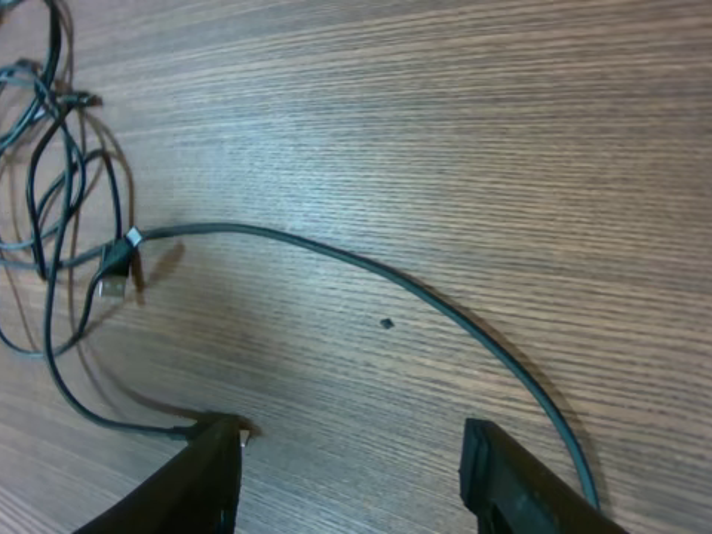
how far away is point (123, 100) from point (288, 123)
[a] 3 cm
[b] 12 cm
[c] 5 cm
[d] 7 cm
b
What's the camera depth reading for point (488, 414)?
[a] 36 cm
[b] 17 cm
b
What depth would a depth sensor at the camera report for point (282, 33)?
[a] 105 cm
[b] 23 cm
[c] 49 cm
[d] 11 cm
b
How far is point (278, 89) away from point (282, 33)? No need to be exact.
3 cm
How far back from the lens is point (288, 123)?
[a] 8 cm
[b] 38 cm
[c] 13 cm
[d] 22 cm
d
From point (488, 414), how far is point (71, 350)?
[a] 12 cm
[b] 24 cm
b
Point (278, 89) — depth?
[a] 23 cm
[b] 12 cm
a
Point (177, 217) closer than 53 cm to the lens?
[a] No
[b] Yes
b
